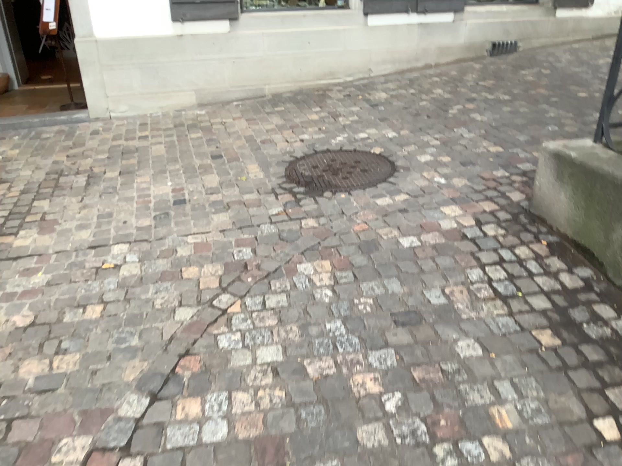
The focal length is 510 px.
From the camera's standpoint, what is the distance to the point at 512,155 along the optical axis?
11.5 feet

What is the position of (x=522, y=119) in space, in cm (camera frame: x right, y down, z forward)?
(170, -90, 404)

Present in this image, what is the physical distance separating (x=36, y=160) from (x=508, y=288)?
3463 mm

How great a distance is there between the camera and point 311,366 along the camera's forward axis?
1877 mm

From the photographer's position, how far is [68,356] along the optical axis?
6.39ft

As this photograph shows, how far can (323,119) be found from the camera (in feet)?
14.6

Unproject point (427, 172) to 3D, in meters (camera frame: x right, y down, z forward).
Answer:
(0.78, -0.39, 3.31)

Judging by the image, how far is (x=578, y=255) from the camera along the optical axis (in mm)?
2439

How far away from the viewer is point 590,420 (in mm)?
1657

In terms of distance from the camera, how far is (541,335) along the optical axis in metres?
2.00

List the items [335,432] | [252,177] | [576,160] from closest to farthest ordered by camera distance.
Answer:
[335,432] < [576,160] < [252,177]

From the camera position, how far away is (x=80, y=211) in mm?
3037

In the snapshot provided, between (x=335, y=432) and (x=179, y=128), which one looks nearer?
(x=335, y=432)

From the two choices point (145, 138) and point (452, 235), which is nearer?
point (452, 235)

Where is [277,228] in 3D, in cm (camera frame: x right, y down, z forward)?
(-15, -3, 277)

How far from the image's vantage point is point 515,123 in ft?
13.0

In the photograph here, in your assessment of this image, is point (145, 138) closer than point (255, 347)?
No

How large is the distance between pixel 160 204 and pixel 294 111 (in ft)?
6.67

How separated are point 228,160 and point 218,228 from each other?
1029 mm

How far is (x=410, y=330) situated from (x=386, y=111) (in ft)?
9.47

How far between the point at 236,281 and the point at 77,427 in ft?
2.96

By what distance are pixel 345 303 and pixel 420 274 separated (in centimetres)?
41

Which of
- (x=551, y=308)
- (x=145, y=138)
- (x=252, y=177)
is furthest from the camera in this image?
(x=145, y=138)
